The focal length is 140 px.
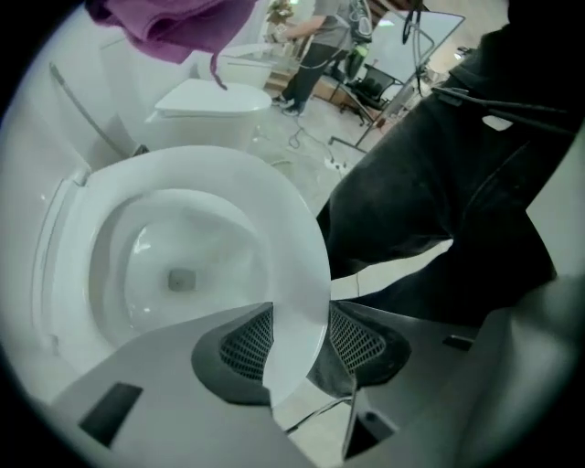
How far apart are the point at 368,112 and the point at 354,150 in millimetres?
434

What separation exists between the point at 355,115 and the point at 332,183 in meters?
2.069

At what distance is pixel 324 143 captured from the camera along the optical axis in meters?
1.182

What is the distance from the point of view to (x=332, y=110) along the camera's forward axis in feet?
5.503

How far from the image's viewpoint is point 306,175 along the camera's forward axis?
956 mm

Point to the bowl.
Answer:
(174,274)

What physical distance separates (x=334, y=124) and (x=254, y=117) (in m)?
1.504

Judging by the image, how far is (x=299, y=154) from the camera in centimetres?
101.6

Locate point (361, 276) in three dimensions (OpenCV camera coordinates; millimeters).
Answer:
(408, 273, 819)

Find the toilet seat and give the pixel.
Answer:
[275, 211]

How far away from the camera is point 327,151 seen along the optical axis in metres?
1.145

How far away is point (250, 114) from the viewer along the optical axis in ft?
1.365

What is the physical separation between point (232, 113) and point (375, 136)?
7.303 ft

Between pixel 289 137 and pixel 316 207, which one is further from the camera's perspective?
pixel 289 137

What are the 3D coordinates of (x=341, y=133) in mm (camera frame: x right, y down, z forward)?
(514, -1175, 1384)

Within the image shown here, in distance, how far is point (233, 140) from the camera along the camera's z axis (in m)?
0.497

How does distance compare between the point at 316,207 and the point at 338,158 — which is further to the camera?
the point at 338,158

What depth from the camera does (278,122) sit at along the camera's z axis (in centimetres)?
113.9
